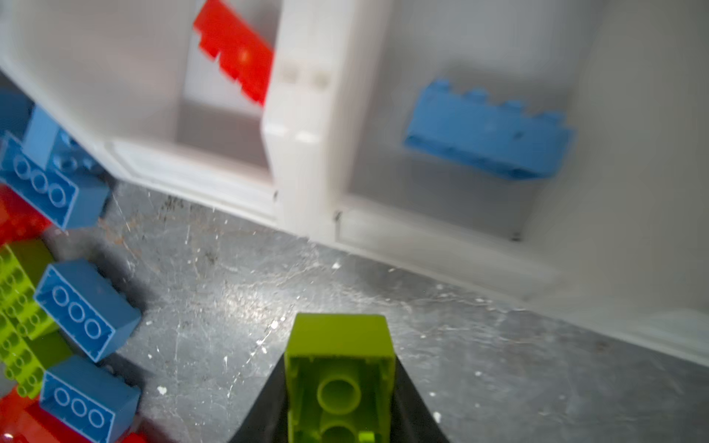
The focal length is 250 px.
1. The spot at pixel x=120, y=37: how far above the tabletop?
4.3 cm
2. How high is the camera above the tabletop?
15.2 cm
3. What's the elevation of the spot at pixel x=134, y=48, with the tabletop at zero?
3.7 cm
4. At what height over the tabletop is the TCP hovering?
6.6 cm
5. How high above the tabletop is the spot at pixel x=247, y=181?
4.5 cm
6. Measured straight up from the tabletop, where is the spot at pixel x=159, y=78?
2.1 cm
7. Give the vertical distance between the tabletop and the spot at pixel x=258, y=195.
4.3 cm
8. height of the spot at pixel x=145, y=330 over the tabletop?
0.0 cm
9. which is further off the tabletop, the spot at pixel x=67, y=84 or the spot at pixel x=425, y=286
the spot at pixel x=67, y=84
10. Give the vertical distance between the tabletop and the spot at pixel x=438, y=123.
3.5 cm
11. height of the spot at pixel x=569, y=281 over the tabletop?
4.7 cm
